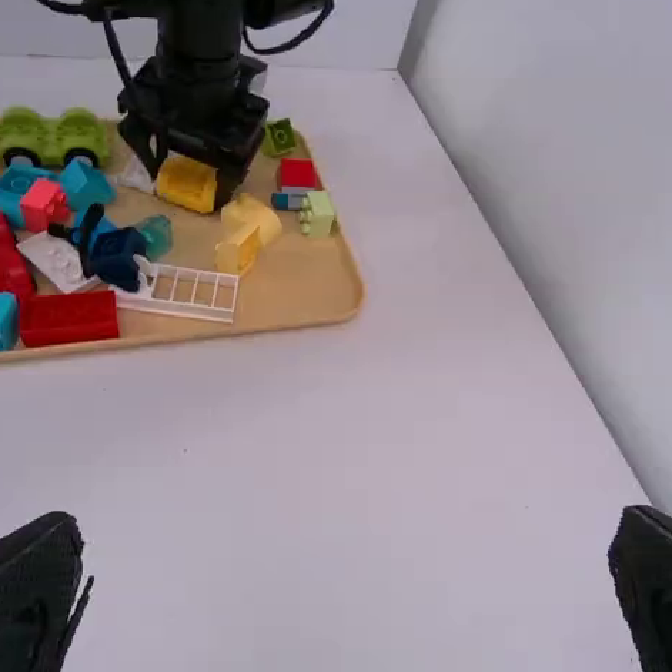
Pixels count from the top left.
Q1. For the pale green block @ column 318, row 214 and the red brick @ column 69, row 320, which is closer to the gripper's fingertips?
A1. The red brick.

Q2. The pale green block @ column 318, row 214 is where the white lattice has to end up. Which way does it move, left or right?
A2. Right.

